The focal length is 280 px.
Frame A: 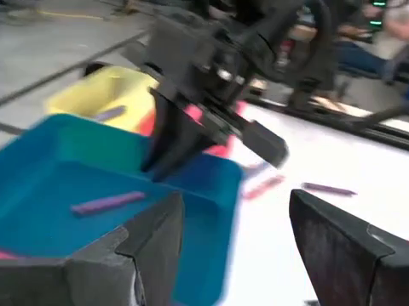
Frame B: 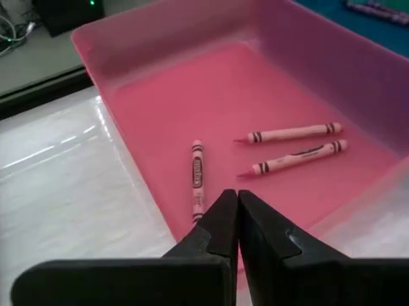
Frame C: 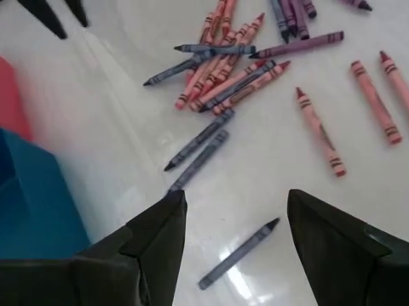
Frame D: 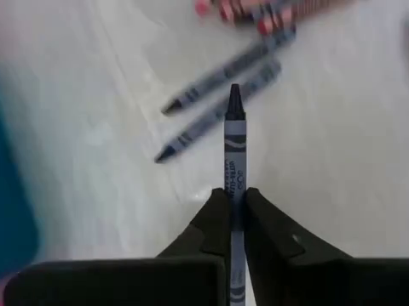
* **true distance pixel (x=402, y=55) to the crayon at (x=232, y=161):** 144 mm
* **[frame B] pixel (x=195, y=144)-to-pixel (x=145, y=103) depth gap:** 47 mm
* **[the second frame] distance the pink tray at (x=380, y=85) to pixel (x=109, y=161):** 238 mm
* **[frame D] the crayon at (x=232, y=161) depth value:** 101 mm
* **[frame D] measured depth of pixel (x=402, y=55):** 166 mm
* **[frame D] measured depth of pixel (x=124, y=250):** 180 mm
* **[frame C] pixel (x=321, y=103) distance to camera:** 265 mm
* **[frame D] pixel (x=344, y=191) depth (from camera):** 161 mm
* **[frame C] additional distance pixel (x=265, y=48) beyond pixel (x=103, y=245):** 230 mm
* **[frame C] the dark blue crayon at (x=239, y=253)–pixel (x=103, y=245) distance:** 204 mm
